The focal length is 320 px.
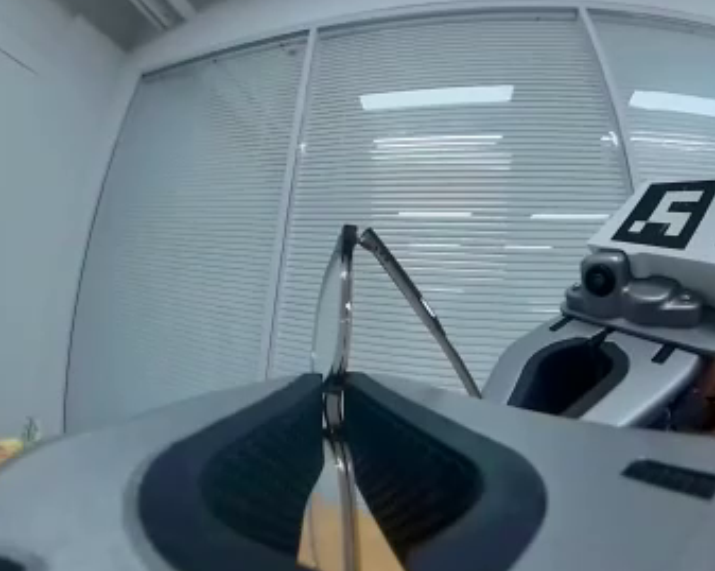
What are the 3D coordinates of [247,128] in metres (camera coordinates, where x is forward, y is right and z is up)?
(1.115, -0.438, 0.615)

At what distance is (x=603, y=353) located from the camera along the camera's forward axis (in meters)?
0.144

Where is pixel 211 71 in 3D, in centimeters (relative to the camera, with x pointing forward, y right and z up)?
(120.9, -70.2, 100.9)

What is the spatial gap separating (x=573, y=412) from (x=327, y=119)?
114.0 cm

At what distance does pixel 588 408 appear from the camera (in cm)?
11.8

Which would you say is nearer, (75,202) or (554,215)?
(554,215)

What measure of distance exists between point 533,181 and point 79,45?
92.77 inches

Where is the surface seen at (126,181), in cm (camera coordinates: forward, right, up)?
(125.7, -111.8, 46.2)

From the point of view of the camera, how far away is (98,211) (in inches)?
50.68

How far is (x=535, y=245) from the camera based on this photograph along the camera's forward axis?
0.857m

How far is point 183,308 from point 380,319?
72.2cm

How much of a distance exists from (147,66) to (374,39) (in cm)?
134.0

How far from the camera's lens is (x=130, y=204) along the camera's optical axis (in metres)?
1.231

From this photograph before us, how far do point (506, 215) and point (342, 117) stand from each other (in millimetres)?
644

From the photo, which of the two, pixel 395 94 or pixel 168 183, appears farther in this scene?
pixel 168 183

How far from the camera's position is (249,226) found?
1.065 m

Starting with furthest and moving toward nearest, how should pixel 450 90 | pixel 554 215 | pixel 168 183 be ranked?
1. pixel 168 183
2. pixel 450 90
3. pixel 554 215

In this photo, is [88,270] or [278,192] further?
[88,270]

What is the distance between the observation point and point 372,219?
0.972m

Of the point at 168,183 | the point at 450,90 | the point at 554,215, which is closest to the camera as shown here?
the point at 554,215

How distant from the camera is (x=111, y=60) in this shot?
1309mm

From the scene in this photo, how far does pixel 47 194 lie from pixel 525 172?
207.8 cm

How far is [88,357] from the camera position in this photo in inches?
47.61
